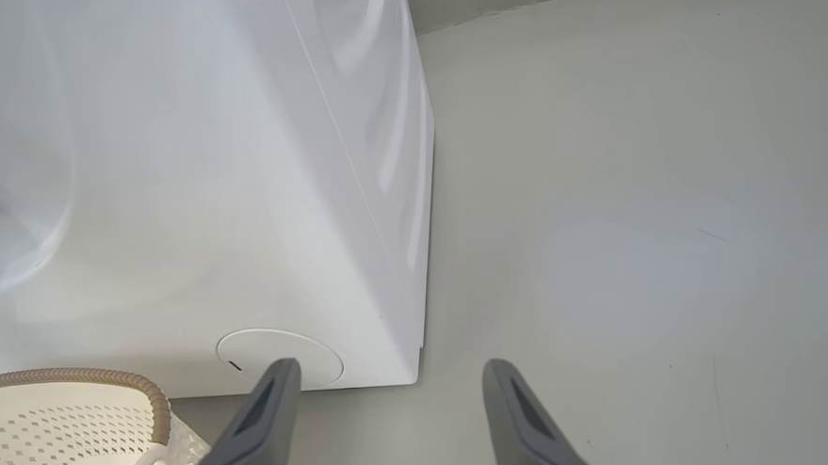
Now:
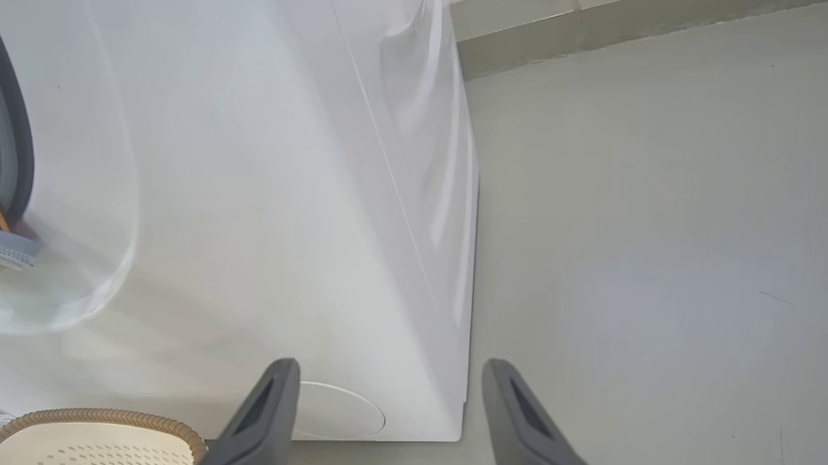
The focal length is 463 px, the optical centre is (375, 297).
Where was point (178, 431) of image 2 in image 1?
[137, 384]
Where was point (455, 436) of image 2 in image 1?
[411, 379]
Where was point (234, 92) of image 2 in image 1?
[160, 21]
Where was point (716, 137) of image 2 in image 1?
[662, 86]
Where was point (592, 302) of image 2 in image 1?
[543, 248]
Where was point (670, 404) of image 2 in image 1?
[612, 339]
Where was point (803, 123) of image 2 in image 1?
[745, 71]
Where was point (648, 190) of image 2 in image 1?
[597, 139]
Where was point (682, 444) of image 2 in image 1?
[622, 375]
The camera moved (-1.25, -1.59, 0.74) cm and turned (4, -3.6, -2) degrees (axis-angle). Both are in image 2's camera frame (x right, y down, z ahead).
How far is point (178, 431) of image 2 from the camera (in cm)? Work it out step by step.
Match in image 1: (137, 384)
Lens distortion: small
With the camera's turn undone = (137, 384) rotated by (-4, 3.6, 2) degrees = (166, 407)
Parallax in y = 407 - 431 = -24 px
Pixels from centre = 407 - 297 = 110 px
Depth = (focal length × move down - pixels from centre × move ahead) / parallax = (463 × (-1.59) - 110 × 0.74) / (-24) = (-736.17 - 81.4) / (-24) = -817.57 / (-24) = 34.1 cm
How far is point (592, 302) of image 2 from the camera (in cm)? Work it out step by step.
Match in image 1: (543, 248)
Lens distortion: small
With the camera's turn undone = (543, 248) rotated by (-4, 3.6, 2) degrees = (577, 286)
Parallax in y = 286 - 302 = -16 px
Pixels from centre = 286 - 297 = -11 px
Depth = (focal length × move down - pixels from centre × move ahead) / parallax = (463 × (-1.59) - (-11) × 0.74) / (-16) = (-736.17 - (-8.14)) / (-16) = -728.03 / (-16) = 45.5 cm
